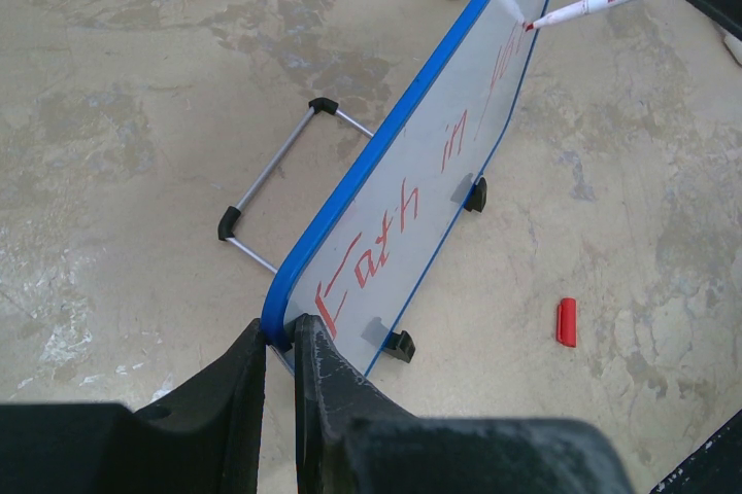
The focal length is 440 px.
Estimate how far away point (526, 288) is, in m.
0.383
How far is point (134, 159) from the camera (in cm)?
32.7
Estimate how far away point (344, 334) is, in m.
0.198
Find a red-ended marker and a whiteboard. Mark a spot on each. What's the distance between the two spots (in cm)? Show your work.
Red-ended marker: at (567, 333), depth ≈ 37.3 cm
Whiteboard: at (355, 267), depth ≈ 16.7 cm
Gap in the image plane ≈ 21.1 cm
Depth gap = 37.3 - 16.7 = 20.6 cm
Distance = √(gap in the image plane² + depth gap²) = √(21.1² + 20.6²) = 29.5 cm
